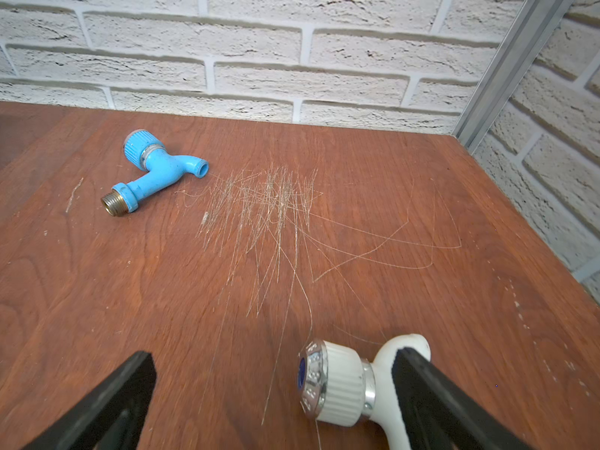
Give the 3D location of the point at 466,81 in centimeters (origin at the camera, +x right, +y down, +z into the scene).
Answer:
(24.5, -19.9, 39.6)

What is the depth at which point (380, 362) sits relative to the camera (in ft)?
0.512

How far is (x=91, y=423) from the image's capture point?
0.062m

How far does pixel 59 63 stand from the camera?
340mm

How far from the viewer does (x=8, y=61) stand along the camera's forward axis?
33.3 cm

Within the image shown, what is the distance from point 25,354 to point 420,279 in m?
0.294

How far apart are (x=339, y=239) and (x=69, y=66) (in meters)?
0.460

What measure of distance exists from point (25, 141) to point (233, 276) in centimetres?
33.7

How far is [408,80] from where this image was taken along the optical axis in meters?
0.396

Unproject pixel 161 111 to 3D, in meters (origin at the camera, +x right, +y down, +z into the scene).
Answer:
(-0.235, -0.180, 0.406)

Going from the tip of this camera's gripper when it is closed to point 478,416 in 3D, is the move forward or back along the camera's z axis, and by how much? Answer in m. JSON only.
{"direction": "back", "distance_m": 0.028}

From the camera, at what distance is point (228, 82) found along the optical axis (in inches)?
15.67

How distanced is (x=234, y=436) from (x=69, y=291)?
0.515 feet

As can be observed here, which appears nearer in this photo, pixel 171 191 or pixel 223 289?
pixel 223 289

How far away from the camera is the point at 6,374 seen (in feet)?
0.458

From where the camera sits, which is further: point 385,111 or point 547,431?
point 385,111

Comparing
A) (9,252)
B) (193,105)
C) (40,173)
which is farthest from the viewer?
(193,105)

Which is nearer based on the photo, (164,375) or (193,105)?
(164,375)

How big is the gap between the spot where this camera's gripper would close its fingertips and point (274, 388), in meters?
0.076

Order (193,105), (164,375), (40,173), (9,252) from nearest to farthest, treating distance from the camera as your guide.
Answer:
(164,375)
(9,252)
(40,173)
(193,105)

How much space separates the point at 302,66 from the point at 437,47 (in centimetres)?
19.0

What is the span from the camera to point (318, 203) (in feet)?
0.909

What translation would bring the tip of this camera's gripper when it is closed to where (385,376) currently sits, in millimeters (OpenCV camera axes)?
(55, 29, 52)

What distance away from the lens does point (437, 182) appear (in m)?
0.329

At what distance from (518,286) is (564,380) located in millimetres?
69

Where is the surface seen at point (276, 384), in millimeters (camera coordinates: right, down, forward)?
(-15, 93, 158)

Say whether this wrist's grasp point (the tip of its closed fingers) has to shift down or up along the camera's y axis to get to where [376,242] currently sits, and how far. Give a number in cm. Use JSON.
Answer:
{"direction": "up", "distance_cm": 3.4}
